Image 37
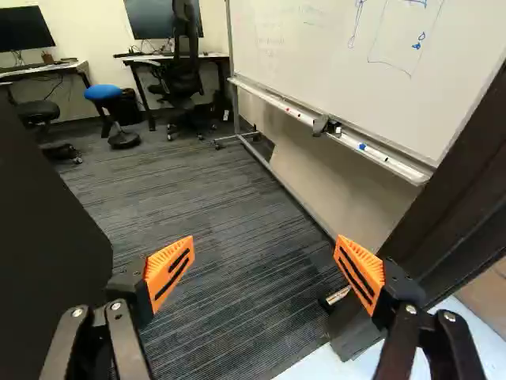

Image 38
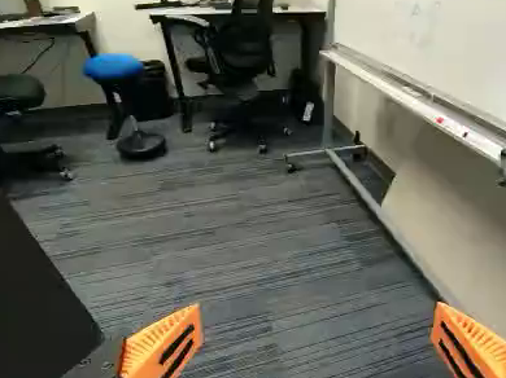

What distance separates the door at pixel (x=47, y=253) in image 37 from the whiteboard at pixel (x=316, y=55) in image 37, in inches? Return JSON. {"value_in": 50.5}
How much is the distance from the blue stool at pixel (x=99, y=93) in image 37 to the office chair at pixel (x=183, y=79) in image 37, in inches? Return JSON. {"value_in": 31.5}
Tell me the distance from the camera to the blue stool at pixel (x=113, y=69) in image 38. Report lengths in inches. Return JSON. {"value_in": 82.1}
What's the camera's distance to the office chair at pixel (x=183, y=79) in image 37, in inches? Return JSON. {"value_in": 80.1}
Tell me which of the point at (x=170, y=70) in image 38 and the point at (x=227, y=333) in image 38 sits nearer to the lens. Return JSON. {"value": "point at (x=227, y=333) in image 38"}
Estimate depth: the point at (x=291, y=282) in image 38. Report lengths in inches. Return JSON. {"value_in": 49.5}
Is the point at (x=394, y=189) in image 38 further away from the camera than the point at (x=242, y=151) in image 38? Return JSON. {"value": false}
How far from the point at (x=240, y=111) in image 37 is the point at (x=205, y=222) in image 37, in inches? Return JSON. {"value_in": 77.0}
